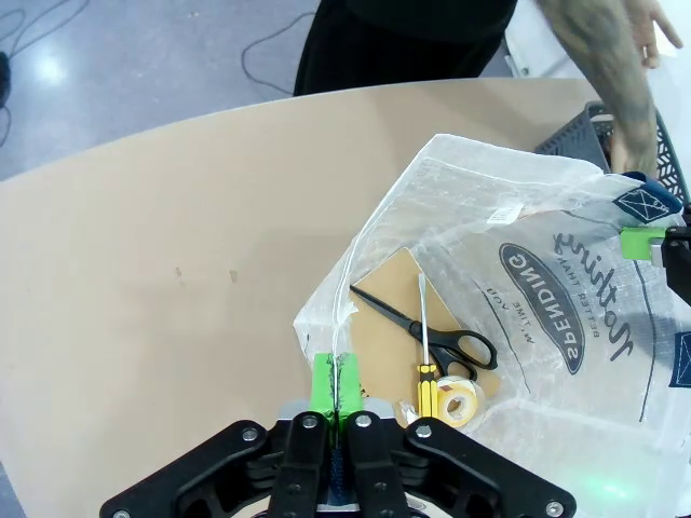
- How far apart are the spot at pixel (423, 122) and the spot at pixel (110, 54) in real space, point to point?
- ~1659 millimeters
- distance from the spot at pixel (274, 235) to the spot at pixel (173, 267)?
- ~117 millimeters
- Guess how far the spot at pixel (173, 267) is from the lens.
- The camera is 388 millimeters from the spot at pixel (173, 267).
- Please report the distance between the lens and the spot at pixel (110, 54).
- 1308 millimeters from the camera.
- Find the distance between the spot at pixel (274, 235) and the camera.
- The spot at pixel (274, 235) sits about 418 millimeters away.
